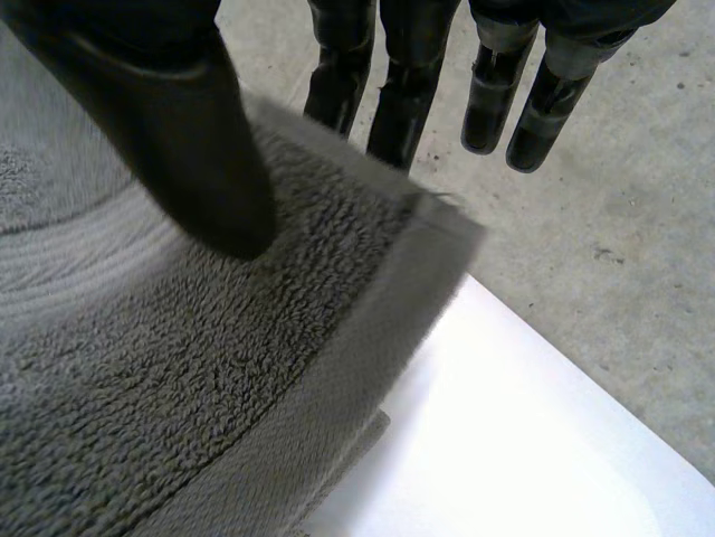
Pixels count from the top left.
1. Which sits in front relative to the camera, point (707,142) or point (369,109)? Tell me briefly.
Should be point (707,142).
2. Assess if point (577,180) is at a larger distance from the camera than point (679,500).
yes
3. Give me the range from the camera to point (438,128). Use centimeters. Answer in a sentence.
It's 49.8 cm away.
4. I need the actual distance from point (577,180) to point (438,128), not the on-screen one. Use centimeters. Answer in a sentence.
It comes to 15.7 cm.
5. How far from the camera would you say point (639,66) is, in centimeters? Answer in a sentence.
It's roughly 41.0 cm from the lens.
6. Please determine how far apart point (369,109) and point (639,66) are. Use centimeters. Answer in a sentence.
I'd say 27.8 cm.
7. I want to know how far point (671,338) is from the camera. Use centimeters. Tell me briefly.
Around 42.5 cm.
